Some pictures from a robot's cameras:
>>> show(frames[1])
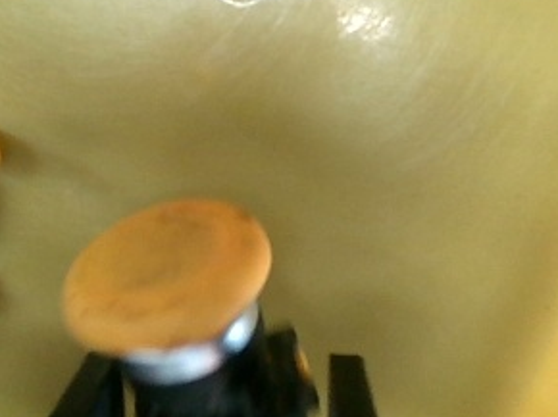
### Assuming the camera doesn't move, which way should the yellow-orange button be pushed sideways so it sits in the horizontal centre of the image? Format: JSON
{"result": "right"}

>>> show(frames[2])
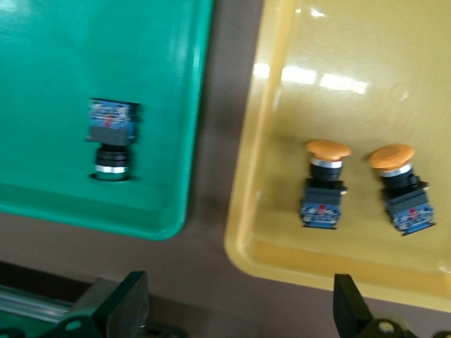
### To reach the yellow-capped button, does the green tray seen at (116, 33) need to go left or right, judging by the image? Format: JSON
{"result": "right"}

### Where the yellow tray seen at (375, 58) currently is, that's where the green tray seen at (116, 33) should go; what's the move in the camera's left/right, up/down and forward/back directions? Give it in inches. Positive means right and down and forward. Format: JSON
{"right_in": 9.3, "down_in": 1.0, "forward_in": -0.2}

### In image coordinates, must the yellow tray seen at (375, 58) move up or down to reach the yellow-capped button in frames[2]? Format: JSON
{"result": "down"}

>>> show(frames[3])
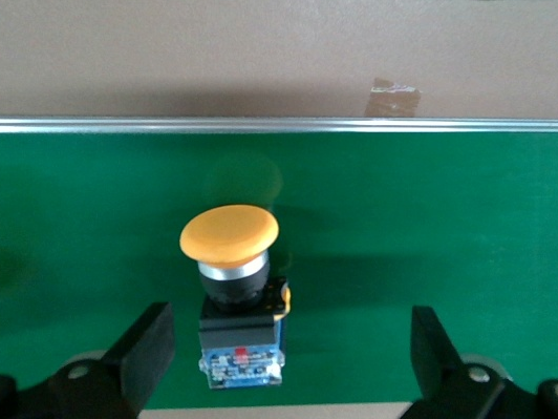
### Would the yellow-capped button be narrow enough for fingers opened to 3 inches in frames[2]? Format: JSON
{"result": true}

